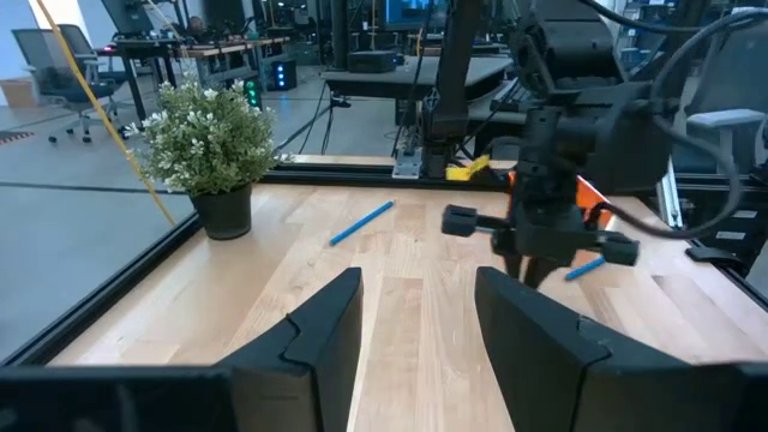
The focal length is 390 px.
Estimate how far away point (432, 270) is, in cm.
49.5
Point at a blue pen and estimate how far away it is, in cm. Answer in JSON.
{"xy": [382, 209], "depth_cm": 64.9}
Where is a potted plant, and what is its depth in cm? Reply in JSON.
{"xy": [209, 156], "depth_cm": 46.7}
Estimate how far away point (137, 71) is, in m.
3.755
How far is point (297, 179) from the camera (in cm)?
76.1
